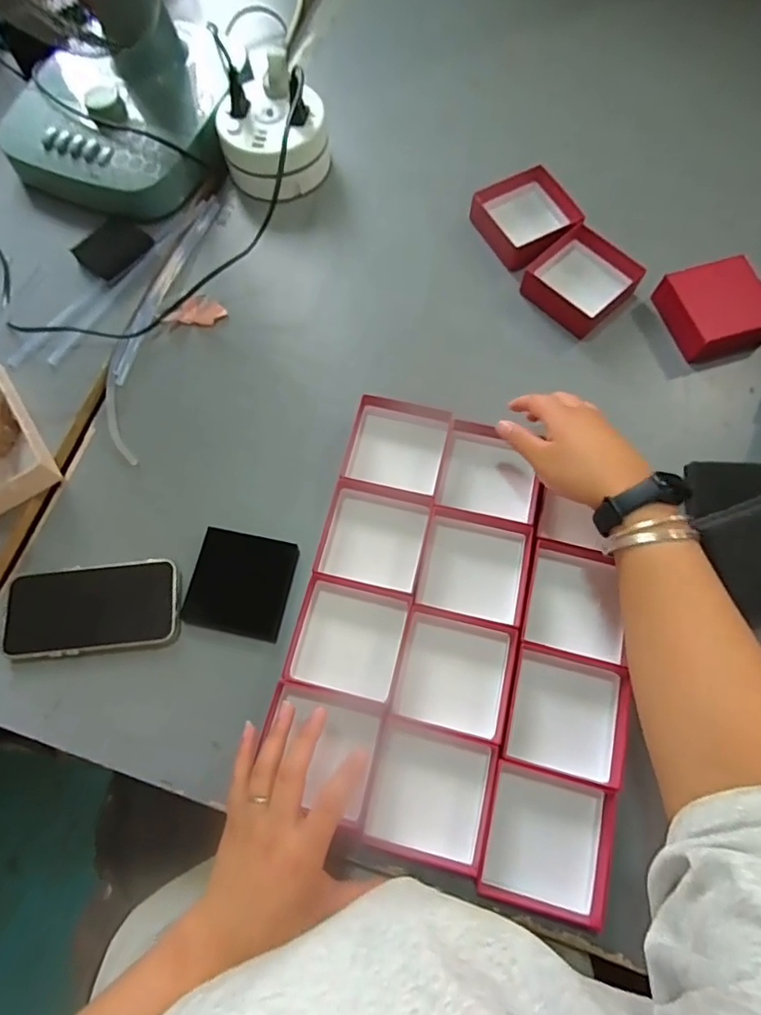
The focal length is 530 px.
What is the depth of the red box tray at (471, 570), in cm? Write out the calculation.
Edge pixels: (424, 560), (520, 581)
Real size: about 8.6 cm
Size in the image = sqrt((520 - 424)^2 + (581 - 560)^2) = 98 px
Distance = focal length * real size / size in the image = 530 * 8.6 / 98 = 46.5 cm
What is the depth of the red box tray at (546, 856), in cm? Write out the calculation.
Edge pixels: (562, 779), (539, 913)
Real size: about 10.1 cm
Size in the image = sqrt((562 - 539)^2 + (913 - 779)^2) = 136 px
Distance = focal length * real size / size in the image = 530 * 10.1 / 136 = 39.4 cm
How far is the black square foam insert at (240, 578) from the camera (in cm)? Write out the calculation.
Edge pixels: (252, 534), (227, 633)
Real size: about 8.9 cm
Size in the image = sqrt((252 - 227)^2 + (633 - 534)^2) = 102 px
Distance = focal length * real size / size in the image = 530 * 8.9 / 102 = 46.2 cm
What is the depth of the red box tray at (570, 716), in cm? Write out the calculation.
Edge pixels: (577, 662), (555, 771)
Real size: about 8.9 cm
Size in the image = sqrt((577 - 555)^2 + (771 - 662)^2) = 111 px
Distance = focal length * real size / size in the image = 530 * 8.9 / 111 = 42.5 cm
